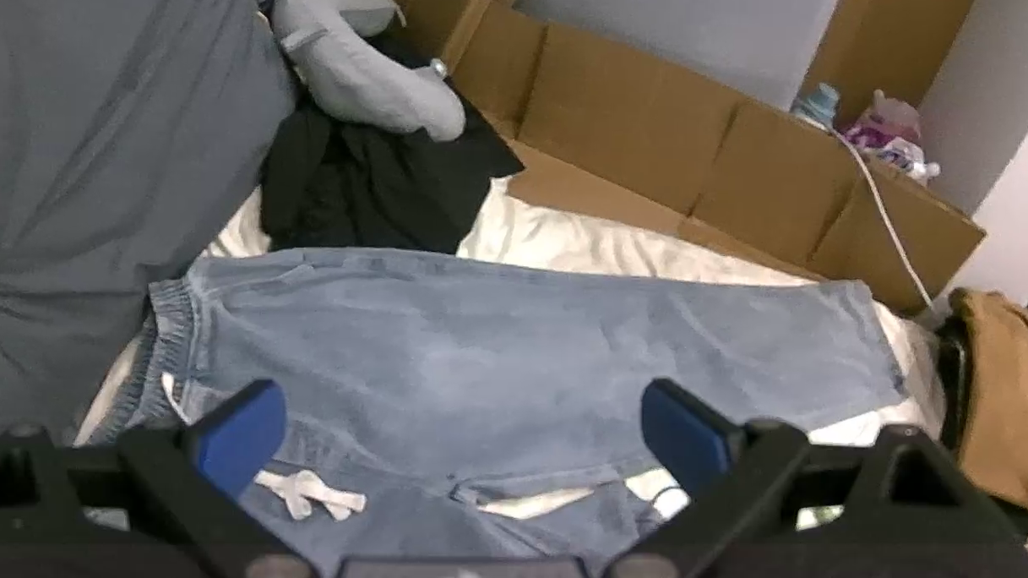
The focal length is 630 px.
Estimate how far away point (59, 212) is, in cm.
47.3
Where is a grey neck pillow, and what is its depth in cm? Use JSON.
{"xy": [358, 60], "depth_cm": 68.8}
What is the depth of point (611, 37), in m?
0.83
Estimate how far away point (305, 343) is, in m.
0.62
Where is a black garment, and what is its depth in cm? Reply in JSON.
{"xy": [376, 177], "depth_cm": 70.7}
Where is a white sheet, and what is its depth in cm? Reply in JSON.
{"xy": [602, 237], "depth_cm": 82.3}
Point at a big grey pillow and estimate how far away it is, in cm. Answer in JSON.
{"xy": [19, 117], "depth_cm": 41.3}
